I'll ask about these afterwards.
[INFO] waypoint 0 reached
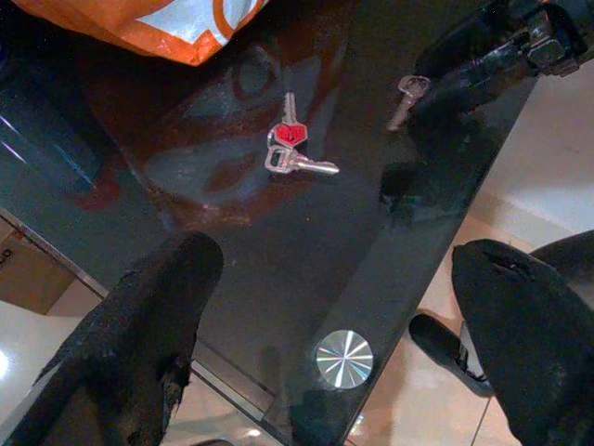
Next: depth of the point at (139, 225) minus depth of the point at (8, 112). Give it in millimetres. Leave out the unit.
-38

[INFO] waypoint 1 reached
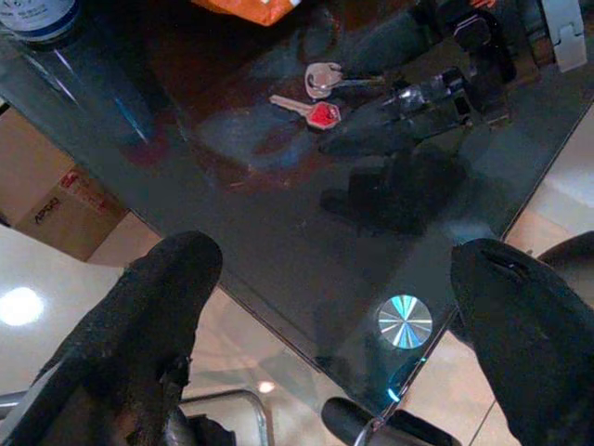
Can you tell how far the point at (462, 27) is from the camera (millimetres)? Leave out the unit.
159

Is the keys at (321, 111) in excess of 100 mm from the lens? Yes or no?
yes

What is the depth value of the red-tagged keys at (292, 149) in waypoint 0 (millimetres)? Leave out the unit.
243

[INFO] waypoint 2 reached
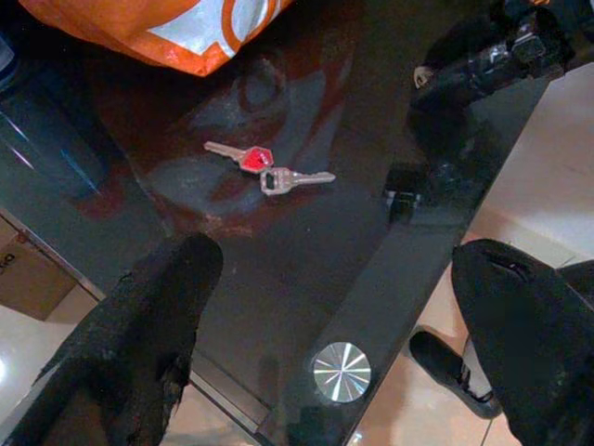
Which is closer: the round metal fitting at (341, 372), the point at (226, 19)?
round metal fitting at (341, 372)

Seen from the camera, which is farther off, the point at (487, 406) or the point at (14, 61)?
point at (487, 406)

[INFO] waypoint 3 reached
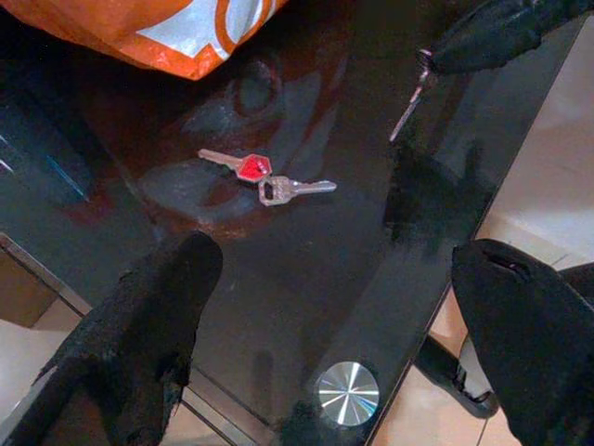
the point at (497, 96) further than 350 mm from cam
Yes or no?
no

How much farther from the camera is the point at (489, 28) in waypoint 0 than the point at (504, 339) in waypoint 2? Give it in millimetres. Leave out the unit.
140

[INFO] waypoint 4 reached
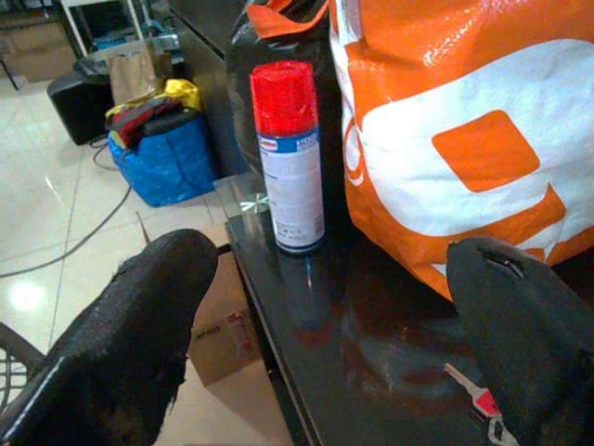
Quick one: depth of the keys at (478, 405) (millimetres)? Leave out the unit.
286

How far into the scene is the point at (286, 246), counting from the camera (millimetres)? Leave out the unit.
438

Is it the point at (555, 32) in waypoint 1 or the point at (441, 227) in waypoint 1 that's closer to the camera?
point at (555, 32) in waypoint 1

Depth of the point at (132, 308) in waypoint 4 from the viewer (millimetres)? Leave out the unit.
67

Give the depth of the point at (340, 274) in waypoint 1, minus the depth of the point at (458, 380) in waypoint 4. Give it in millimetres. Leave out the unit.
-88

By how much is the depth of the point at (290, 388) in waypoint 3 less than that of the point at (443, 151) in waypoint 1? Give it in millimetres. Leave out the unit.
55

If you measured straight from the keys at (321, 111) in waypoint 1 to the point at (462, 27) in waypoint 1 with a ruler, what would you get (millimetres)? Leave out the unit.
107

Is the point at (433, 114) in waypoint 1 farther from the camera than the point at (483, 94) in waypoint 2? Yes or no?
no

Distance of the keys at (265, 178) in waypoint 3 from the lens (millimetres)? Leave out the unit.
231

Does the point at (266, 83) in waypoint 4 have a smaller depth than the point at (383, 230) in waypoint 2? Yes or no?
no

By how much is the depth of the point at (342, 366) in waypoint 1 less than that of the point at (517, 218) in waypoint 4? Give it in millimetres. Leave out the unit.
98

